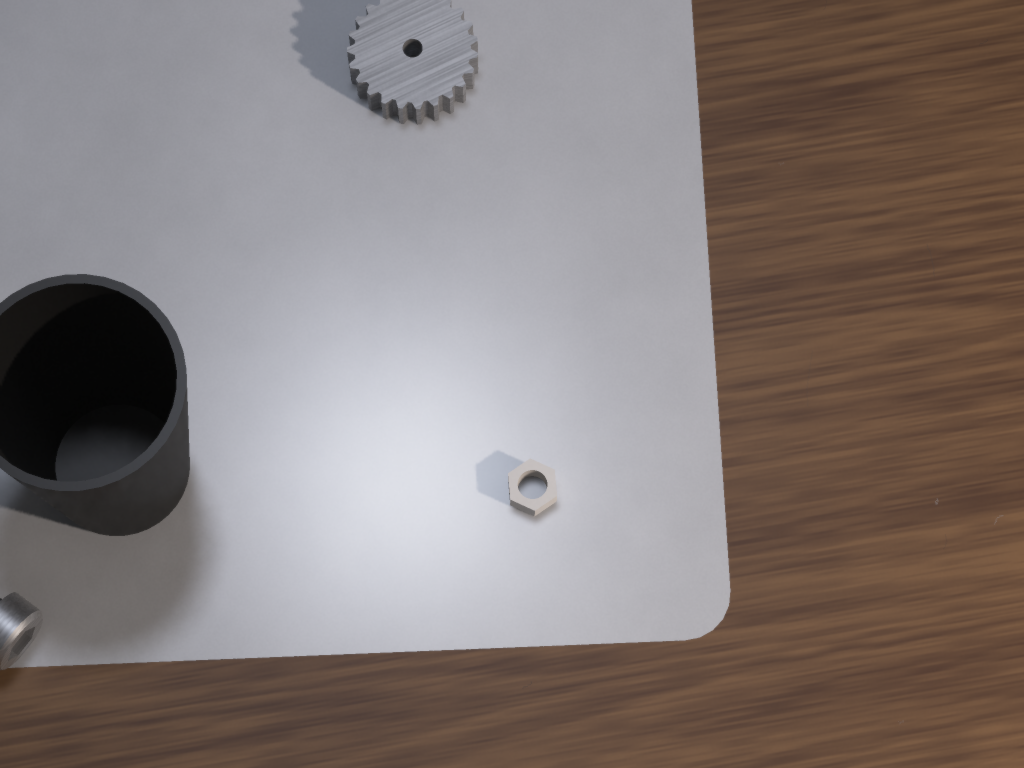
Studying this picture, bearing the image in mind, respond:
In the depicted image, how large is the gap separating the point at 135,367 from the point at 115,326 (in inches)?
1.27

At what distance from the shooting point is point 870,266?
95.9 cm

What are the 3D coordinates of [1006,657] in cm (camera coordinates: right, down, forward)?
(16.7, 9.3, 92.1)

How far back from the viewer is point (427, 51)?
96.5 centimetres

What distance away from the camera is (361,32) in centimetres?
96.7

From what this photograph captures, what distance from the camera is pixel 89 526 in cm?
91.1

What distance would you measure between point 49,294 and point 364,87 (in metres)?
0.17

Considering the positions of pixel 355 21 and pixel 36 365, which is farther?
pixel 355 21

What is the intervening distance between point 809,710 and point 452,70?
0.26 metres

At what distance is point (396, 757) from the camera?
2.985 ft

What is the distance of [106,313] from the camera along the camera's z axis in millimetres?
864

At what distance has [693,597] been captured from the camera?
92.5cm

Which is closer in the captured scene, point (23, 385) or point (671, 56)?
point (23, 385)

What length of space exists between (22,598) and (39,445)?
0.169ft

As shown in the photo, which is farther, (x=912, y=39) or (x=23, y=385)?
(x=912, y=39)

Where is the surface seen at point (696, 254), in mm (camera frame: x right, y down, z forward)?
(65, -46, 960)

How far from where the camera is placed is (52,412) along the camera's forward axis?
91.7cm
